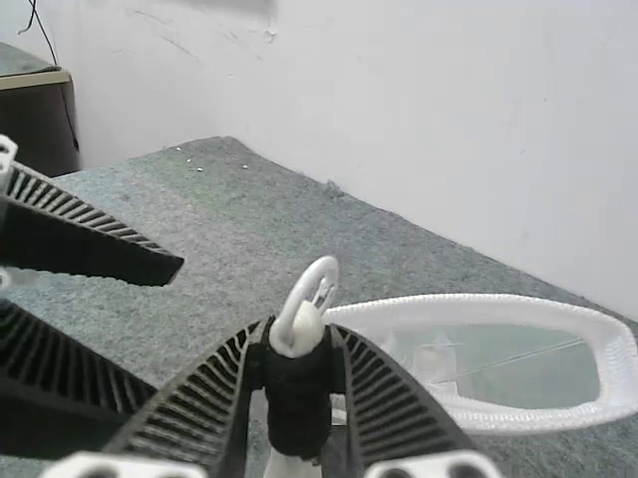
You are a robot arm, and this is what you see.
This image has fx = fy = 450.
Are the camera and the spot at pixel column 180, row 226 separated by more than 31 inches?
no

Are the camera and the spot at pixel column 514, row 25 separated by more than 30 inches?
no

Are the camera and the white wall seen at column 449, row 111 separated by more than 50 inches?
no

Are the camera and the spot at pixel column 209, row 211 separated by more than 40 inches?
no

